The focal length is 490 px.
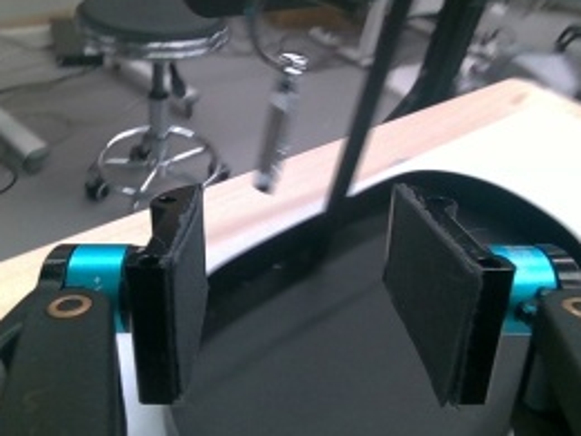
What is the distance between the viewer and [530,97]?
63.5cm

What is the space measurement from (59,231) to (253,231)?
977 mm

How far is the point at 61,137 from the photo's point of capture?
146.8 cm

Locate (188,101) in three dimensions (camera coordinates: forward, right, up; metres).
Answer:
(1.698, -0.363, 0.411)

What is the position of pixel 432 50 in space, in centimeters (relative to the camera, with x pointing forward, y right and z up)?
(135.3, 38.3, 45.7)

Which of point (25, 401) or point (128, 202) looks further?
point (128, 202)

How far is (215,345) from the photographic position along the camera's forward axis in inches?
10.17

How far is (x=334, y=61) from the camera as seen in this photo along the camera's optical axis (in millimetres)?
2316

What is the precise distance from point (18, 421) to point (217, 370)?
0.206m

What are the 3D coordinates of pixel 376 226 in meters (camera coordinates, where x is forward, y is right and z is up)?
(0.357, 0.061, -0.007)

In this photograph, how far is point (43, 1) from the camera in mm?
1439

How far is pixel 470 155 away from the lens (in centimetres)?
46.7

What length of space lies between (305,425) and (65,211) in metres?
1.161

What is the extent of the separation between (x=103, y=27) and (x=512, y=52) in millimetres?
2372

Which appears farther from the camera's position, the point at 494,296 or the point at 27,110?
the point at 27,110

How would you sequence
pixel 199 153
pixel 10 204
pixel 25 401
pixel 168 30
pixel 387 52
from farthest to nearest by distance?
pixel 199 153
pixel 10 204
pixel 168 30
pixel 387 52
pixel 25 401

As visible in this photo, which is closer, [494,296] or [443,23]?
[494,296]

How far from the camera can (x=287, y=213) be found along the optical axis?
0.381 metres

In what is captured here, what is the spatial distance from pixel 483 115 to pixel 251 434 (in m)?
0.468

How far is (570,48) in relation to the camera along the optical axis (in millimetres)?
2891

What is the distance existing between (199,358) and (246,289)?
0.171ft

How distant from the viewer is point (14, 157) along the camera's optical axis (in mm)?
1349

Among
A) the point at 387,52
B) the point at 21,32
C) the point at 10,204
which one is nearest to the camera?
the point at 387,52
